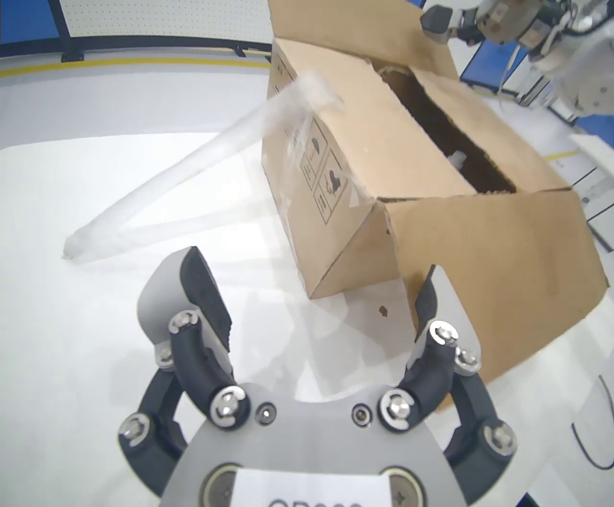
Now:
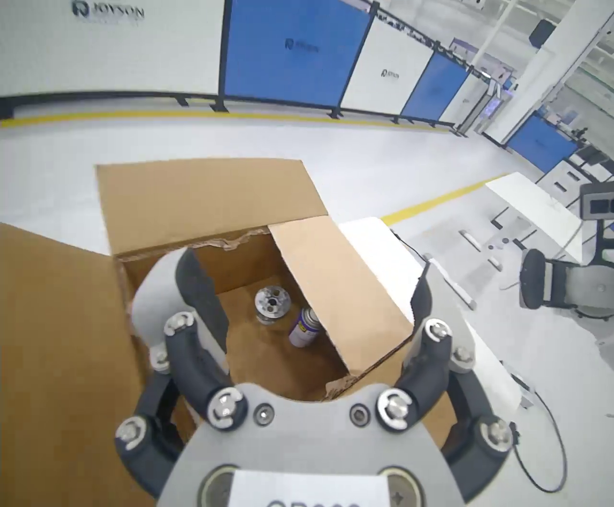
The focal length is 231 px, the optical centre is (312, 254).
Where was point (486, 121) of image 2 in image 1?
[551, 96]
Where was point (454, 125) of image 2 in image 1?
[517, 94]
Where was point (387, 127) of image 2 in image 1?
hidden
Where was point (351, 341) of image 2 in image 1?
[515, 167]
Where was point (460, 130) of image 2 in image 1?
[524, 101]
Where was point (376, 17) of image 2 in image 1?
out of view
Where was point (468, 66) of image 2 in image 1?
hidden
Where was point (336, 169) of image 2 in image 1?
hidden
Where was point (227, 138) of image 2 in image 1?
hidden
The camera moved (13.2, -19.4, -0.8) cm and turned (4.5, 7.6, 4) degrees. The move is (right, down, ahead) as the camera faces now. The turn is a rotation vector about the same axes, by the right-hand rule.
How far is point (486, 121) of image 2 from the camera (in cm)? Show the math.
Match in image 1: (551, 96)
Lens distortion: too large to triangulate
Depth by eye ≈ 452.7 cm
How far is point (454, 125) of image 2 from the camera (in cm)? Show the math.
Match in image 1: (517, 94)
Lens distortion: too large to triangulate
Depth by eye ≈ 432.9 cm
